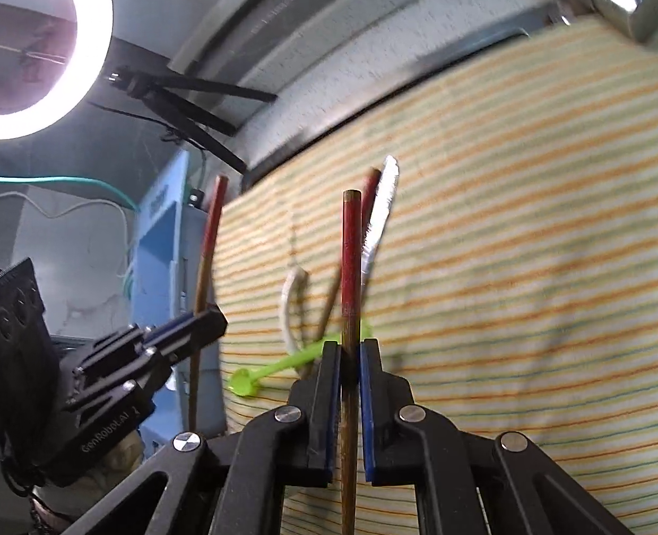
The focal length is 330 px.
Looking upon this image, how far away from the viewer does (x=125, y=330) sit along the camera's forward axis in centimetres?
19.9

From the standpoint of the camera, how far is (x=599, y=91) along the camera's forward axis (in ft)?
0.355

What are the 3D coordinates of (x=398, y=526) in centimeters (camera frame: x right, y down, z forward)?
(3.9, 15.9, 15.2)

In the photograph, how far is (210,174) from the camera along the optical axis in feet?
1.552

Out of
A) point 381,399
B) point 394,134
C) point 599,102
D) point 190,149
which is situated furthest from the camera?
point 190,149

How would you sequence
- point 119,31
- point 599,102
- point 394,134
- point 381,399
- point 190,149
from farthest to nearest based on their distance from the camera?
point 190,149 > point 119,31 > point 394,134 > point 599,102 > point 381,399

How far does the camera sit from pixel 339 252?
22.0 centimetres

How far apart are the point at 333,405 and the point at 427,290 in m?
0.104

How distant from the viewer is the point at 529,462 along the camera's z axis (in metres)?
0.056

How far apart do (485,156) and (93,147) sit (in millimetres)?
572

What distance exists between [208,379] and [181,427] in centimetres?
5.9

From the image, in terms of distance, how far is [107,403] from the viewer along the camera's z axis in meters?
0.124

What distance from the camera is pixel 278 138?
1.189 feet

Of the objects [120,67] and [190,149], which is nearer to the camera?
[120,67]

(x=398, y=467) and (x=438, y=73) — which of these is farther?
(x=438, y=73)

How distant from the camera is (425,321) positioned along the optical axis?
6.65 inches

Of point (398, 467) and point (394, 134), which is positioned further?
point (394, 134)

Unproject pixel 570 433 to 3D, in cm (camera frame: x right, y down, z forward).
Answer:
(10.6, 7.5, 10.4)

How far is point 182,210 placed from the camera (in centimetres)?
32.3

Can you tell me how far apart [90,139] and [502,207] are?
22.51 inches

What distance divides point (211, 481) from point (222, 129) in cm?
45.1

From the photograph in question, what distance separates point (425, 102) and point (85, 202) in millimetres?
688

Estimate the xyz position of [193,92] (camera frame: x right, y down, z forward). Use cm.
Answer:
(-19.0, -23.9, 38.0)
